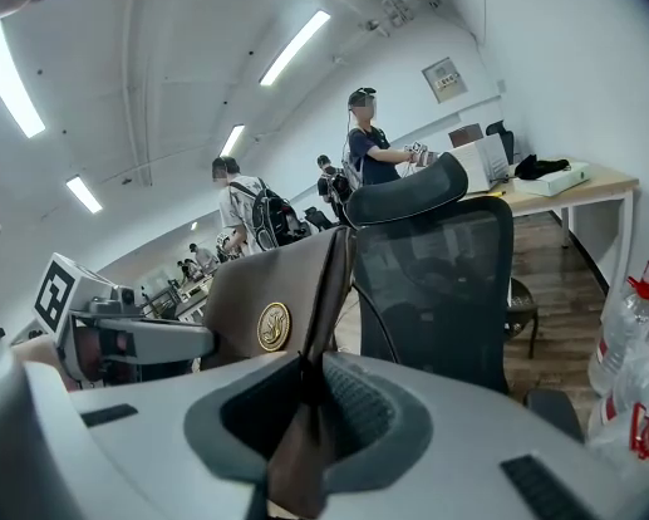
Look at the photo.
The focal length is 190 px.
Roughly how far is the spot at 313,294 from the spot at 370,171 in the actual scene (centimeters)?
157.9 cm.
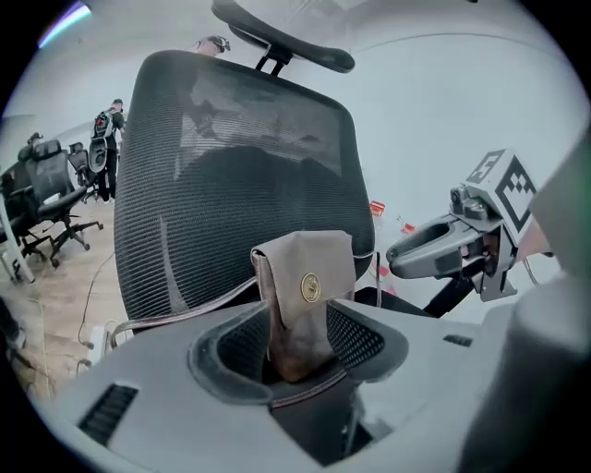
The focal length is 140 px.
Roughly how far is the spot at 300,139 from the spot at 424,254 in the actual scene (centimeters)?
26.0 cm.
